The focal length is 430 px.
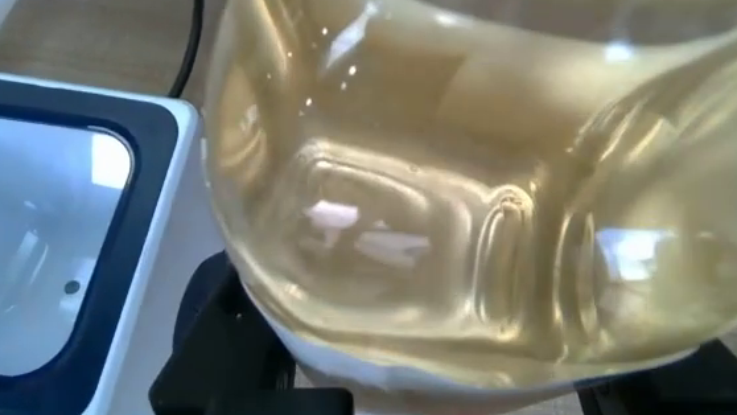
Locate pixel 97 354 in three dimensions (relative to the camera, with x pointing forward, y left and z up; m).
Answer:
(0.112, 0.070, -0.038)

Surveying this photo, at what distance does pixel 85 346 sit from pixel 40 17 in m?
0.208

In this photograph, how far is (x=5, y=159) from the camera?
0.434 ft

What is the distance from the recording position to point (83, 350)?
112 millimetres

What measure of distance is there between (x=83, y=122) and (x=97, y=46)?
120mm

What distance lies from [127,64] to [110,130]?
0.109 meters

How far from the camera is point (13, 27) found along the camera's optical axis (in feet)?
0.744

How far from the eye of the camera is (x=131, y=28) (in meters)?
0.234

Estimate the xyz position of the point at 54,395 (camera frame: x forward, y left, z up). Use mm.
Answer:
(108, 77, -46)

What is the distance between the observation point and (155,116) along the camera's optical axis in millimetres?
137

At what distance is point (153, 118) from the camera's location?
0.450 ft

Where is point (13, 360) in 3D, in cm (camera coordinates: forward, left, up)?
(11.1, 9.0, -3.9)

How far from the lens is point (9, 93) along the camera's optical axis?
0.136 meters

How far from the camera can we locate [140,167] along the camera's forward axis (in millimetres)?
131

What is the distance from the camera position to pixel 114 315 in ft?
0.380
